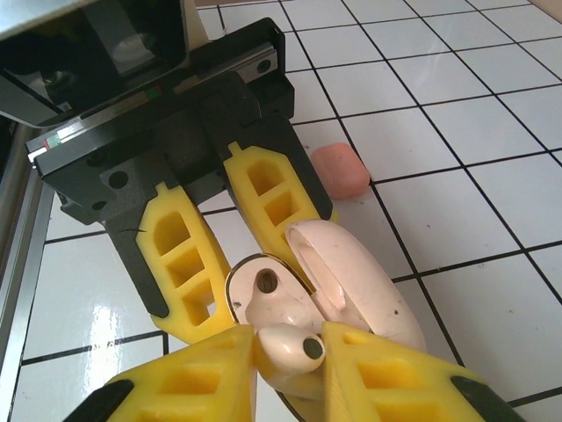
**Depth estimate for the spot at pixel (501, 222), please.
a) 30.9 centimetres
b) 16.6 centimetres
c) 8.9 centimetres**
a

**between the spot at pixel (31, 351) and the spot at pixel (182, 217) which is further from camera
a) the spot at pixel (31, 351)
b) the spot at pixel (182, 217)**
a

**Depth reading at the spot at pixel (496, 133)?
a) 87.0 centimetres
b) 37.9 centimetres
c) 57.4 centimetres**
b

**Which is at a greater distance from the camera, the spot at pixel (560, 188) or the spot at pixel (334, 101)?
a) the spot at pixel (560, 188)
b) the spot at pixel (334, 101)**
b

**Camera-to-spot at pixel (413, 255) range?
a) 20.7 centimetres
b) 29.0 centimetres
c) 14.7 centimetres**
b

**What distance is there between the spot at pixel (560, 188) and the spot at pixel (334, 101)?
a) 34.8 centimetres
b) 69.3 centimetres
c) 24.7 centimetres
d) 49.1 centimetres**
c

